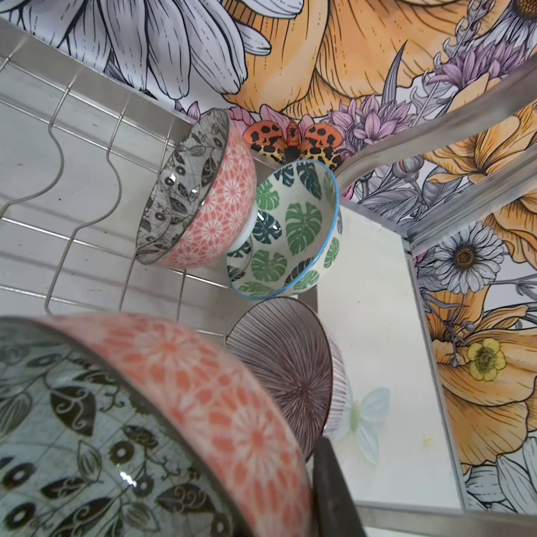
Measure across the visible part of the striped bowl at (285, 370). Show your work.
True size ≈ 10.2 cm
Edge pixels: (254, 305), (338, 427)
Size in pixels = sqrt((338 - 254)^2 + (427 - 305)^2) = 148 px
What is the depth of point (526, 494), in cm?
40.5
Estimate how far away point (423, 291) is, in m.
0.601
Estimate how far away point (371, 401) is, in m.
0.362
